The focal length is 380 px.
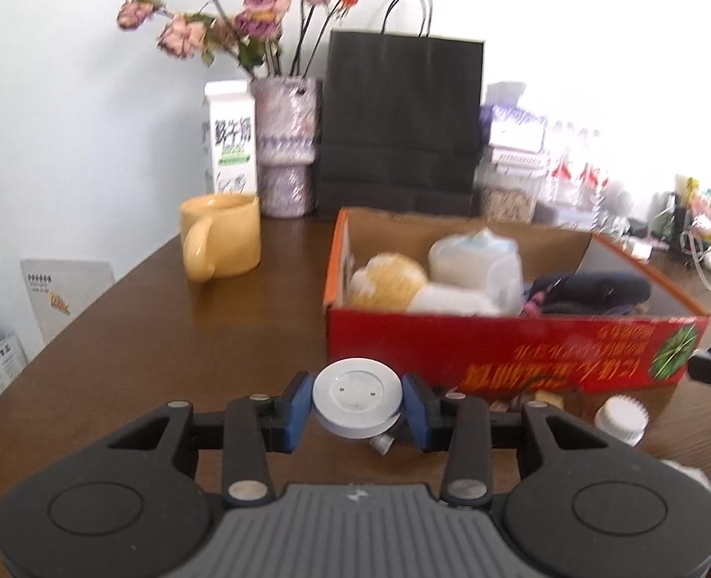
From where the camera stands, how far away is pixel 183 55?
1.377 ft

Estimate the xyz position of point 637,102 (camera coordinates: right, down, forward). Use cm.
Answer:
(62.1, -41.3, 57.3)

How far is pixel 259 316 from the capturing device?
336 millimetres

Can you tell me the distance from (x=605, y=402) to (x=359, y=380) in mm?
197

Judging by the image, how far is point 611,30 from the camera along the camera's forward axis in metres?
0.51

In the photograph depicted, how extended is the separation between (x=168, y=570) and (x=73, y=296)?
1126 millimetres

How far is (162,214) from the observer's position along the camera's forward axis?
74.5 cm

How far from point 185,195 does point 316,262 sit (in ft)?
1.47

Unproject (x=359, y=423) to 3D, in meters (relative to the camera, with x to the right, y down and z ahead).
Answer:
(0.001, 0.045, 0.121)

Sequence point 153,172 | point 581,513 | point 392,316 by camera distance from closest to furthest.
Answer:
1. point 581,513
2. point 392,316
3. point 153,172

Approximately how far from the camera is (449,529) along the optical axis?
1.90 inches

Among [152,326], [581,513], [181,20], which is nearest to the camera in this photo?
[581,513]

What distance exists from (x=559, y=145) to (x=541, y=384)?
1.917 feet

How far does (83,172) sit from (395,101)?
0.74 metres

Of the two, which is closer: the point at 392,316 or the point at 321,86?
the point at 392,316

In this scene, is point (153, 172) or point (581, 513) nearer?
point (581, 513)

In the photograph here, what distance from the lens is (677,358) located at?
22.9 cm

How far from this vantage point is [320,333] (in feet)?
1.03

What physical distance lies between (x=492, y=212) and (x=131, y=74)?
79.3 centimetres

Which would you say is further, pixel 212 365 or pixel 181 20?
pixel 181 20

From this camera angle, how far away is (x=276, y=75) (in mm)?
525

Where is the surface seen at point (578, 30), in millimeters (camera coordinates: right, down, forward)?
(455, -529, 525)

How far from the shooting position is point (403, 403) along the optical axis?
124 mm
